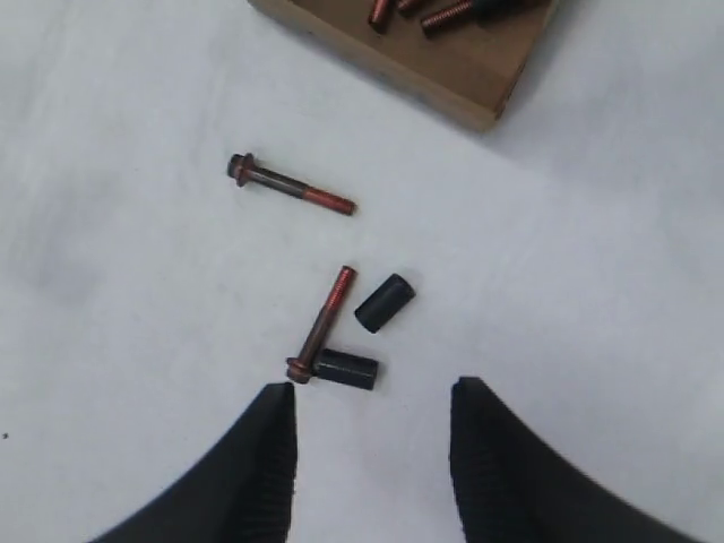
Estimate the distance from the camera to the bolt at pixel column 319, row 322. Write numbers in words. two hundred fifty-three millimetres
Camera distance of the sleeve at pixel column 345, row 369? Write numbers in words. two hundred forty-nine millimetres
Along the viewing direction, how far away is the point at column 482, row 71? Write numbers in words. two hundred thirty-seven millimetres
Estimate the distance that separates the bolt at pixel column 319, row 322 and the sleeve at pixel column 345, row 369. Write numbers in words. twenty-four millimetres
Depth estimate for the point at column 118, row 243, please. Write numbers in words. two hundred seventy-three millimetres
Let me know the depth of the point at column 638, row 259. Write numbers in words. two hundred thirty-nine millimetres
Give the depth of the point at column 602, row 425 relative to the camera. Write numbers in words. two hundred forty-seven millimetres
